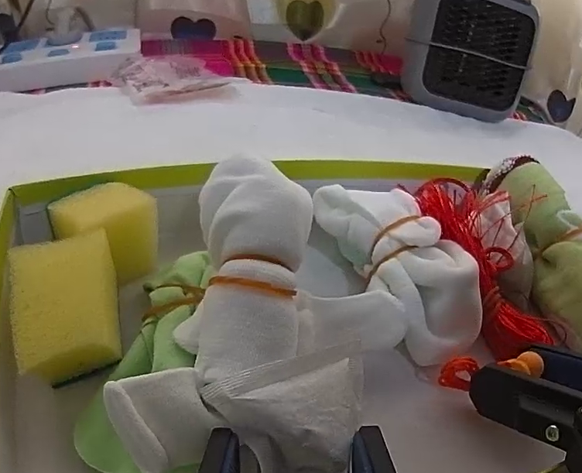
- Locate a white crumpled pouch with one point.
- (x=302, y=405)
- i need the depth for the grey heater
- about 0.372 metres
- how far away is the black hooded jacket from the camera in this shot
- not in this picture
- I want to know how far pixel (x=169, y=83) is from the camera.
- about 0.321 metres
